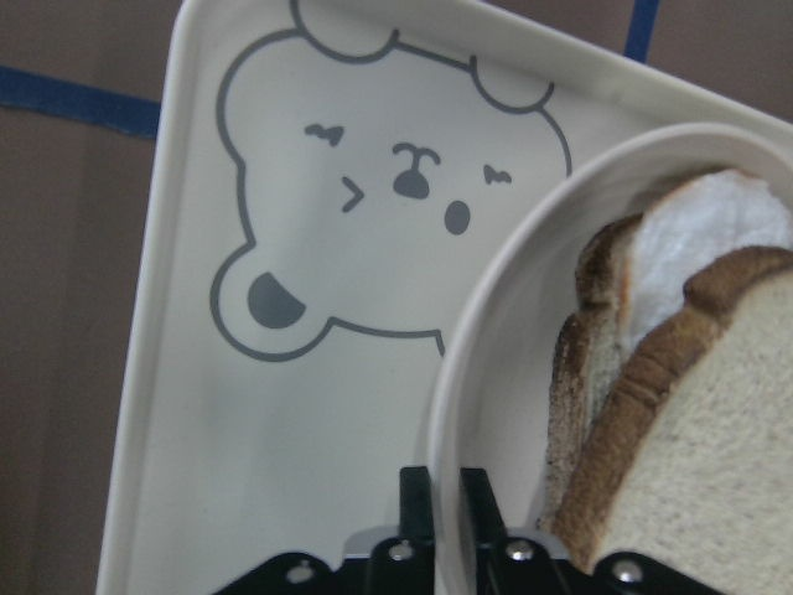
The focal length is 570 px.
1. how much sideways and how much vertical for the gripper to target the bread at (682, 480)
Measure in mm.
74 millimetres right and 0 millimetres up
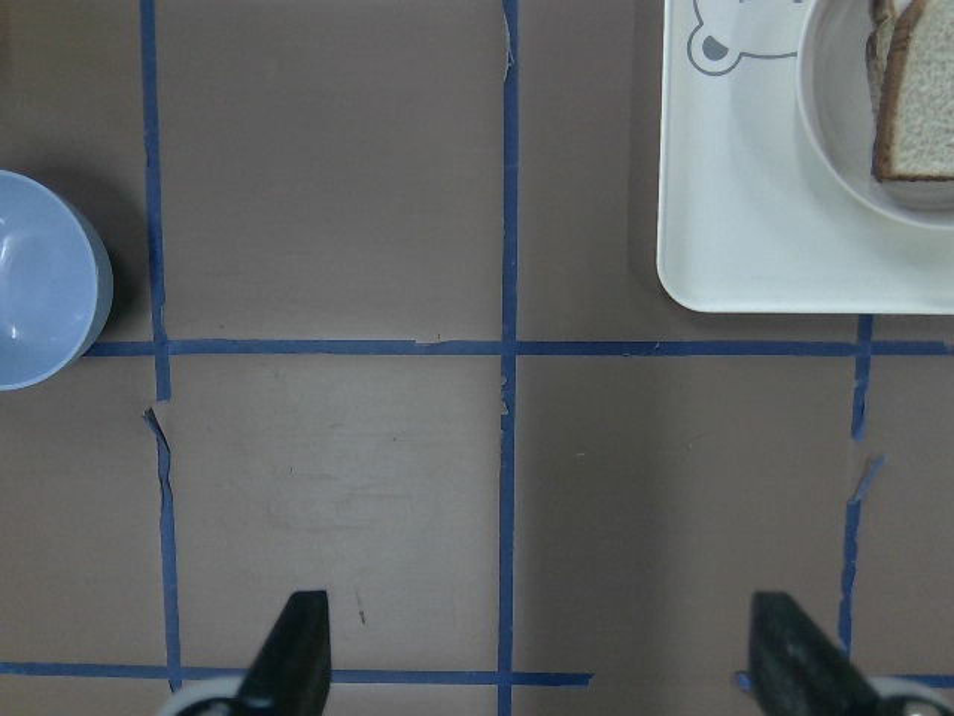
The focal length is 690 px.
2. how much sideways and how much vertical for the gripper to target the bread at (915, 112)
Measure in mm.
250 millimetres right and 178 millimetres up
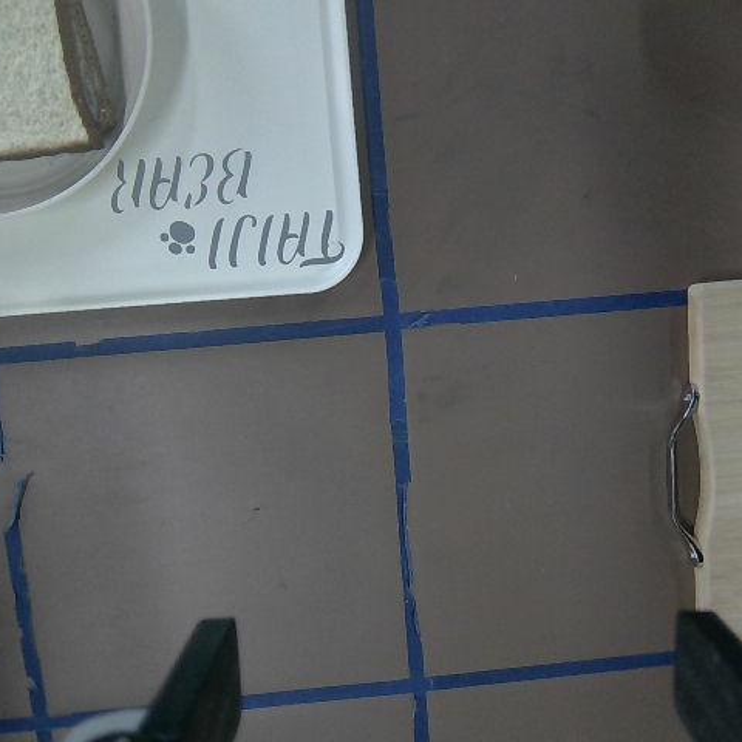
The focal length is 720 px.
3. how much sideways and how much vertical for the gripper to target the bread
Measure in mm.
218 millimetres left and 186 millimetres up
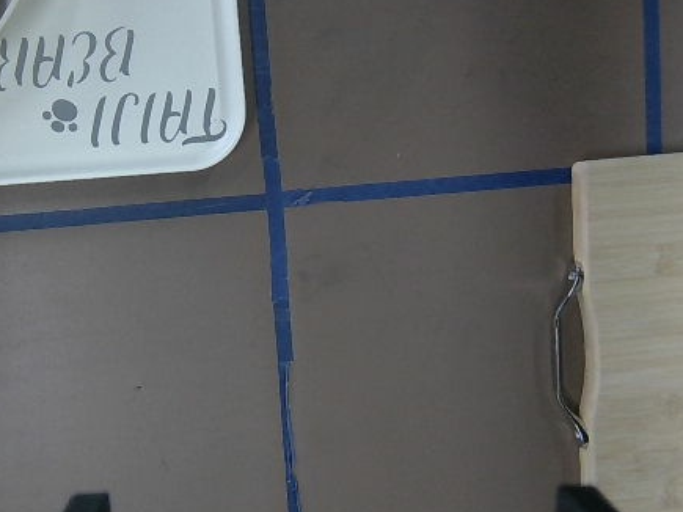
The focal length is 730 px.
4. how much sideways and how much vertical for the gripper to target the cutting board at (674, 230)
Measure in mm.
230 millimetres right and 33 millimetres up
